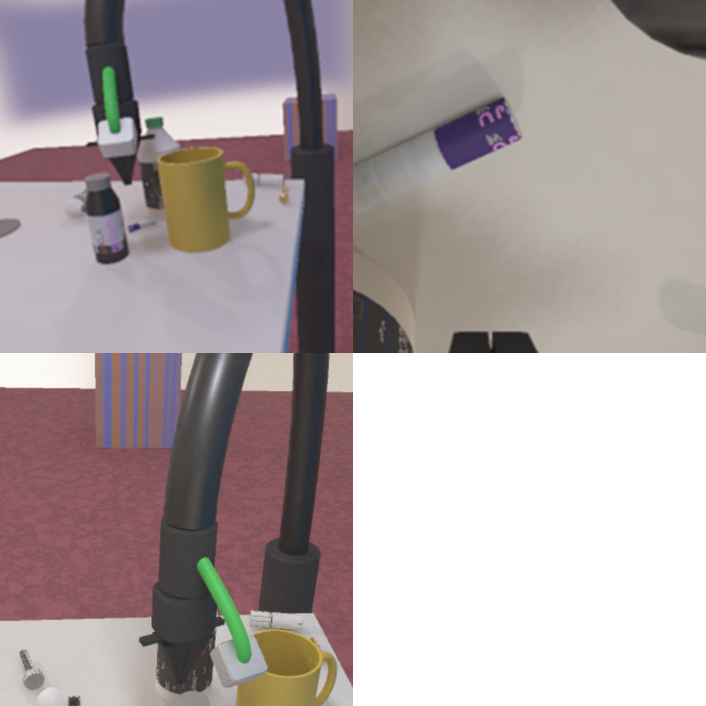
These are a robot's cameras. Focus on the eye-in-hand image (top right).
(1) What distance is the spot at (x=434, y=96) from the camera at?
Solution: It's roughly 6.0 inches from the lens.
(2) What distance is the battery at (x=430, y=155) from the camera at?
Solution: It's roughly 5.9 inches from the lens.
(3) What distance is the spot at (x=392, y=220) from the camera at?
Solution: It's roughly 6.7 inches from the lens.
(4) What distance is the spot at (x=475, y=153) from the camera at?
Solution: It's roughly 5.9 inches from the lens.
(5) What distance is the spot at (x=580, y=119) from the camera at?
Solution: It's roughly 6.4 inches from the lens.
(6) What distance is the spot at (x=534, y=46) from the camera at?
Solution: It's roughly 5.9 inches from the lens.
